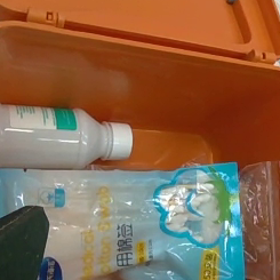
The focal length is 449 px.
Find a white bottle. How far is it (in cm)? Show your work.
Position in the image: (51, 134)
Opposite edges: (59, 168), (61, 109)
Apparent size = sqrt((61 - 59)^2 + (168 - 109)^2) = 59 px
Actual size: about 4.2 cm
Distance = focal length * actual size / apparent size = 449 * 4.2 / 59 = 32.0 cm
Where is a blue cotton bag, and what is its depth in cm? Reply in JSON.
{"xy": [131, 235], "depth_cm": 28.9}
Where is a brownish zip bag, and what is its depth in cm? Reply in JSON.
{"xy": [263, 231], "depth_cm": 32.6}
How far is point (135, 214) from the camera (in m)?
0.296
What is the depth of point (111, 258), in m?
0.283
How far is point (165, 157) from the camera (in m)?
0.393
